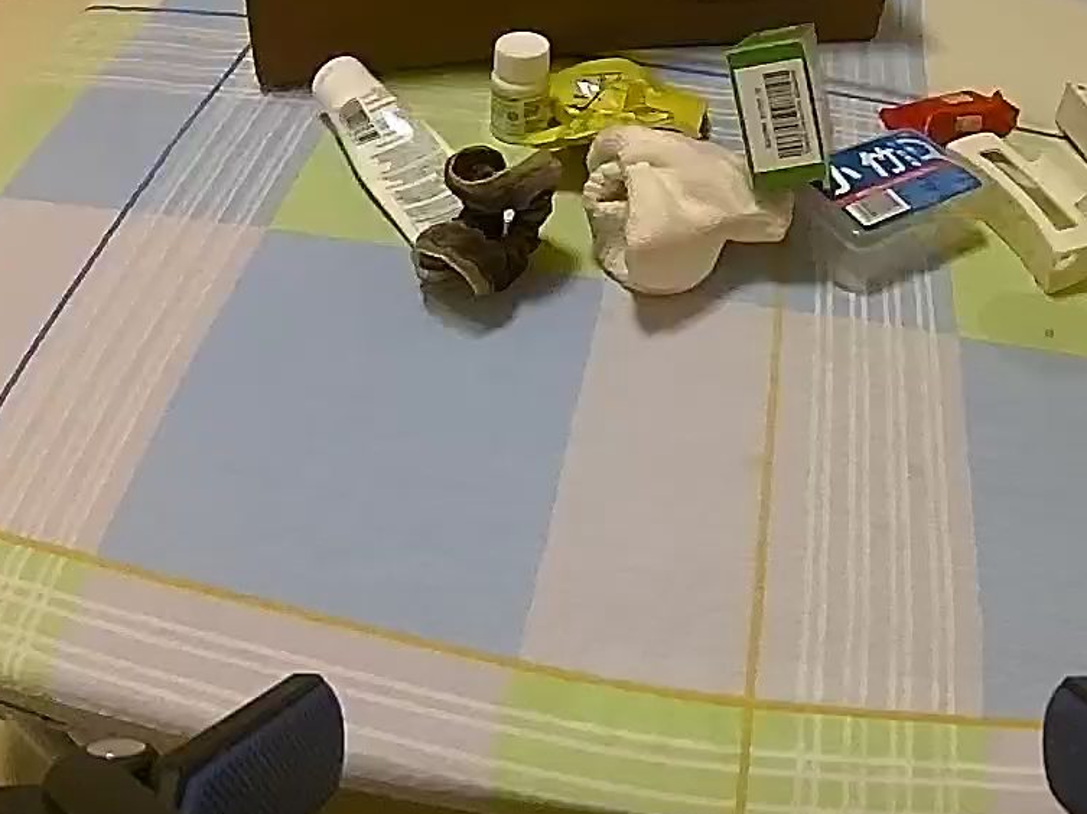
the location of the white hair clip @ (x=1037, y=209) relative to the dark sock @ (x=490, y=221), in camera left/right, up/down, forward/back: 9 in right, 1 in up and 2 in forward
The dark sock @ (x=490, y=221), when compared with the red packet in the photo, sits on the left.
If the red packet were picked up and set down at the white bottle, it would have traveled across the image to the left.
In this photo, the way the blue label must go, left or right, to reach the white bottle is left.
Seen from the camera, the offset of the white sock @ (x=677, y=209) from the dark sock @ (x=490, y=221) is 3 in right, 0 in up and 0 in back.
